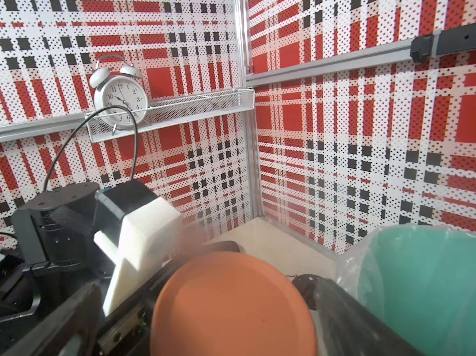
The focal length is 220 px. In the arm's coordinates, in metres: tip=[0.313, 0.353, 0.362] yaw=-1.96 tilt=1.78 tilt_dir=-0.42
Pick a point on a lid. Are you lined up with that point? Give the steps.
Lid: pixel (233, 315)
Going straight down, the gripper lands at: (214, 353)
Gap right in the picture ≈ 0.011 m
Gap up in the picture ≈ 0.018 m
Picture right, in the arm's axes = (cos(yaw), sin(yaw)) = (cos(-1.96), sin(-1.96)) = (-0.379, -0.925)
Picture up, in the arm's axes = (-sin(yaw), cos(yaw)) = (0.925, -0.379)
Move = gap right × picture right + gap up × picture up = 0.011 × (-0.379, -0.925) + 0.018 × (0.925, -0.379) = (0.012, -0.017) m
Target = tip + move = (0.313, 0.353) + (0.012, -0.017) = (0.325, 0.336) m
Distance to move = √(0.012² + (-0.017)²) = 0.021 m
Lined up (within 0.02 m)? 0.021 ≥ 0.02, so no
